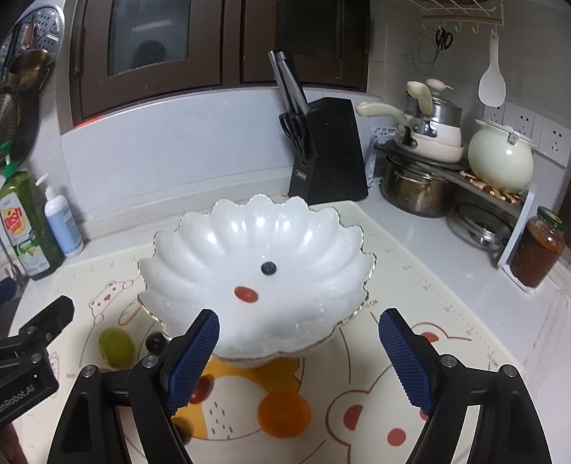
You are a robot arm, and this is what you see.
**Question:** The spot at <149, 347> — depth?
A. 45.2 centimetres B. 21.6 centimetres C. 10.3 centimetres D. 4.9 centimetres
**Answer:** B.

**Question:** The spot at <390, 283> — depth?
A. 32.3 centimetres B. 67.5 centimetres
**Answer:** A.

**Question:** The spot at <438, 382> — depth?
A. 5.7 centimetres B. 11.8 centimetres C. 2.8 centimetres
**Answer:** A.

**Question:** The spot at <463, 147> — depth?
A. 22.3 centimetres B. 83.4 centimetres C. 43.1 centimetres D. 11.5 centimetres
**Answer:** C.

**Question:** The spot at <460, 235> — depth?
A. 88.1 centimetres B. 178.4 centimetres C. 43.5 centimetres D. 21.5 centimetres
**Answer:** C.

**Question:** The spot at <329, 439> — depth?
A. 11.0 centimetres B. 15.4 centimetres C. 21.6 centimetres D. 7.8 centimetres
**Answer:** B.

